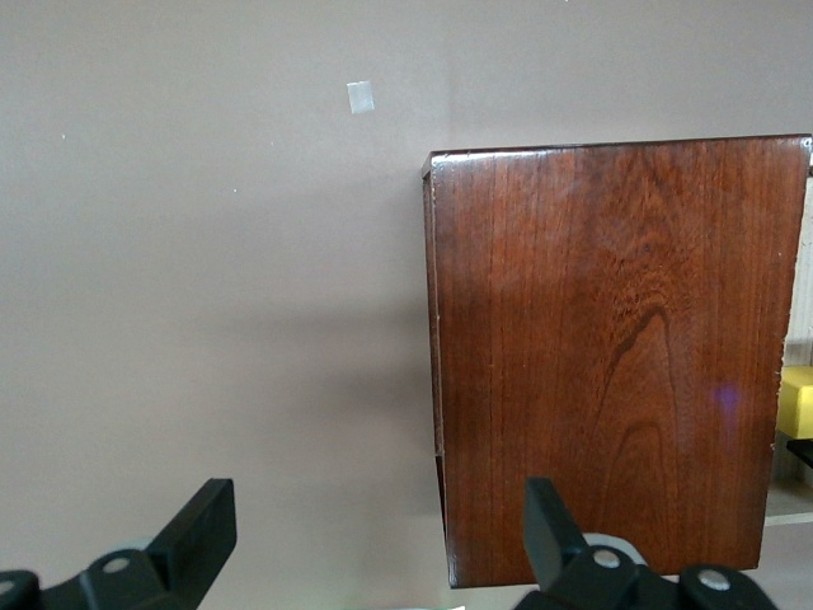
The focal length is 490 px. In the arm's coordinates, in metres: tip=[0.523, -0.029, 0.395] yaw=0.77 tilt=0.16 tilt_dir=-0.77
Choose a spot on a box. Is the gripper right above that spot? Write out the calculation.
Box: at (610, 357)
Where the gripper would land: (399, 277)
Gap right in the picture ≈ 0.157 m
Gap up in the picture ≈ -0.024 m
Picture right, in the arm's axes = (cos(yaw), sin(yaw)) = (cos(0.77), sin(0.77)) = (0.718, 0.696)
Picture up, in the arm's axes = (-sin(yaw), cos(yaw)) = (-0.696, 0.718)
Move = gap right × picture right + gap up × picture up = 0.157 × (0.718, 0.696) + (-0.024) × (-0.696, 0.718) = (0.129, 0.092) m
Target = tip + move = (0.523, -0.029) + (0.129, 0.092) = (0.652, 0.063) m
Length of the move = √(0.129² + 0.092²) = 0.158 m
Lined up (within 0.02 m)? 0.158 ≥ 0.02, so no
